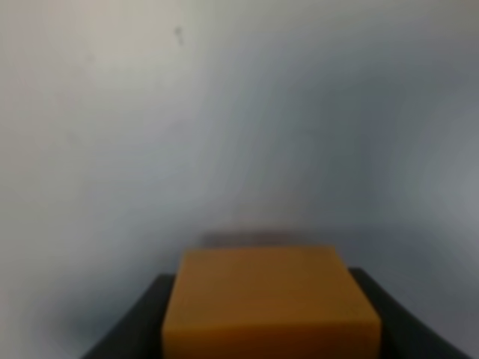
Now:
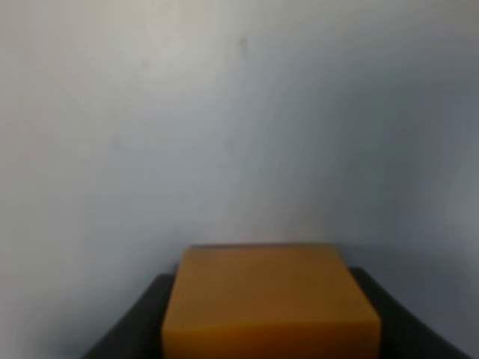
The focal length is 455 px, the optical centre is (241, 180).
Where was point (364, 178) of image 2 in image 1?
[299, 152]
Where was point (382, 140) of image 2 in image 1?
[311, 116]
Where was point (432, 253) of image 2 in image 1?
[366, 215]
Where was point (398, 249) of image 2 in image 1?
[336, 214]
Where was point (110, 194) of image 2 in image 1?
[68, 184]
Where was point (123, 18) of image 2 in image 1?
[64, 20]
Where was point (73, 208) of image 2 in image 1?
[35, 199]
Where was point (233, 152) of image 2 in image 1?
[179, 137]
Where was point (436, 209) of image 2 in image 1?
[366, 175]
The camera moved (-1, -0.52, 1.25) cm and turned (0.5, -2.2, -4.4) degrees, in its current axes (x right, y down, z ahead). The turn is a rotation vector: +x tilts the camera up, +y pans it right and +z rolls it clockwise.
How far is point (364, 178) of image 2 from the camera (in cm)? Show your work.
Match in image 1: (299, 152)
Lens distortion: small
Corrected for the turn = (299, 152) rotated by (-0.5, 2.2, 4.4) degrees = (319, 161)
Parallax in x = 319 - 364 = -45 px
Pixels from centre = 319 - 241 = 78 px
Depth = (focal length * move right - pixels from centre * move ahead) / parallax = (455 * (-1) - 78 * 1.25) / (-45) = (-455 - 97.5) / (-45) = -552.5 / (-45) = 12.3 cm
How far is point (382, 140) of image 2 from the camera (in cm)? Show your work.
Match in image 1: (311, 116)
Lens distortion: small
Corrected for the turn = (311, 116) rotated by (-0.5, 2.2, 4.4) degrees = (333, 126)
Parallax in x = 333 - 382 = -49 px
Pixels from centre = 333 - 241 = 92 px
Depth = (focal length * move right - pixels from centre * move ahead) / parallax = (455 * (-1) - 92 * 1.25) / (-49) = (-455 - 115) / (-49) = -570 / (-49) = 11.6 cm
